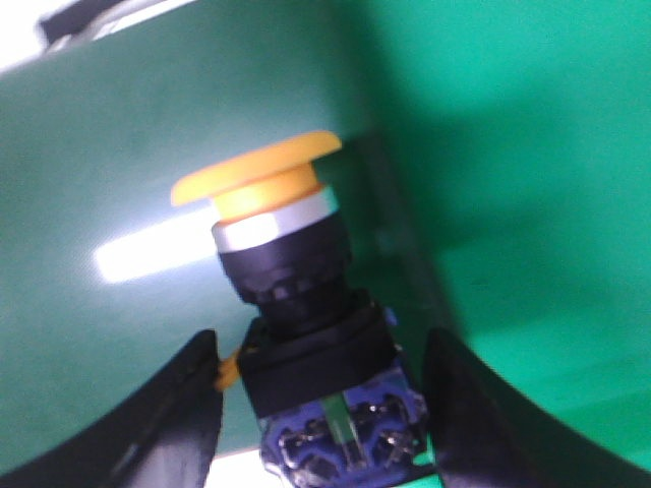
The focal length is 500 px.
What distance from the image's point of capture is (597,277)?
17.4 cm

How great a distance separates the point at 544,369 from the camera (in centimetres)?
17.9

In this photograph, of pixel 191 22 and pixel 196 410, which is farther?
pixel 191 22

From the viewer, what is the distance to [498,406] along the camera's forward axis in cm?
8.0

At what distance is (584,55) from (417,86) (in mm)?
54

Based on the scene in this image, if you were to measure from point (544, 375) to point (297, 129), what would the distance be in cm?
12.2

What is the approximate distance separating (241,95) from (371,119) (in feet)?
0.142

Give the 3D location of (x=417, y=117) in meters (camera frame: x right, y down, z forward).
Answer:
(0.033, -0.039, 0.171)

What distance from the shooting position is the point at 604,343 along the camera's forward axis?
0.578 feet

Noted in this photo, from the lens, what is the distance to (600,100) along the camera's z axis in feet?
0.548

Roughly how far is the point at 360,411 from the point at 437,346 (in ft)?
0.073

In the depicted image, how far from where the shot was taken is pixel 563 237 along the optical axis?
0.174 metres

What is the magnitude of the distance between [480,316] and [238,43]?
0.124 metres

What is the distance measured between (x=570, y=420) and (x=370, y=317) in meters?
0.110

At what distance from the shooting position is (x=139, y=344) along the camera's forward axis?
0.177m

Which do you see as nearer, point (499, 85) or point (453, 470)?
point (453, 470)

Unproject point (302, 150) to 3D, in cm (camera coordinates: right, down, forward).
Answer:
(-0.4, -1.7, 10.2)

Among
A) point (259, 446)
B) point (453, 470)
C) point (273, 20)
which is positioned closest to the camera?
point (453, 470)

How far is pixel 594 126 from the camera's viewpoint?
16.8cm

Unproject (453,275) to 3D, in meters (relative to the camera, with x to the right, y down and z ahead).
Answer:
(0.046, 0.015, 0.177)

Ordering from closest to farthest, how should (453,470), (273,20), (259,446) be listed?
1. (453,470)
2. (259,446)
3. (273,20)

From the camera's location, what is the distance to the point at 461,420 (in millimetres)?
77
